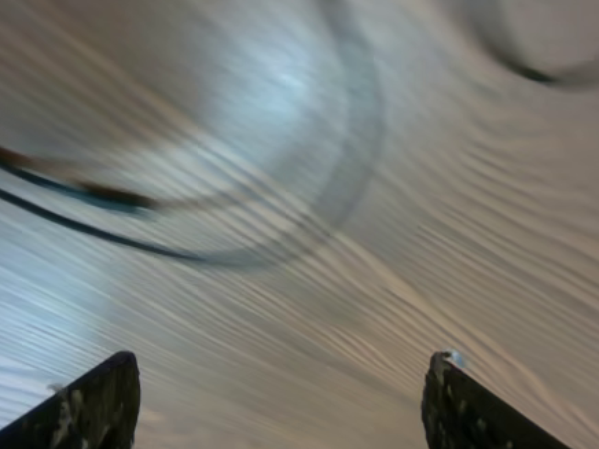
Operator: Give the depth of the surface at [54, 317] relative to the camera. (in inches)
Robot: Roughly 9.0 inches from the viewpoint.
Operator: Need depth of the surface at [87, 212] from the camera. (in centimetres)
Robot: It's about 20.9 centimetres away.
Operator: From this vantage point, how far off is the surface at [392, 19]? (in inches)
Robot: That's 8.4 inches.
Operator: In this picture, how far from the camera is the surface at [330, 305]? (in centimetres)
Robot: That's 27.9 centimetres.
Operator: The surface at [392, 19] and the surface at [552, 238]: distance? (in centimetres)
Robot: About 19.7 centimetres.
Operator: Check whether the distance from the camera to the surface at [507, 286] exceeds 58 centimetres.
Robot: nope
